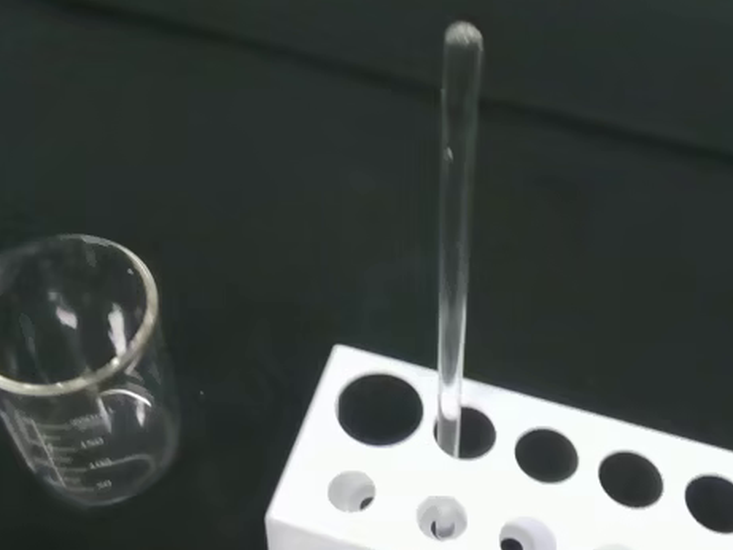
The camera is separated from the surface at x=488, y=404 by 0.336m.
The range from the camera to the surface at x=234, y=434 is 0.422m.
In this photo, of the surface at x=277, y=48 and the surface at x=293, y=333, the one closer to the camera is the surface at x=293, y=333.
The straight-line distance between the surface at x=169, y=118 and the surface at x=488, y=404 is 0.283m.
As far as I can tell, the surface at x=97, y=418 is 0.351m from the camera.
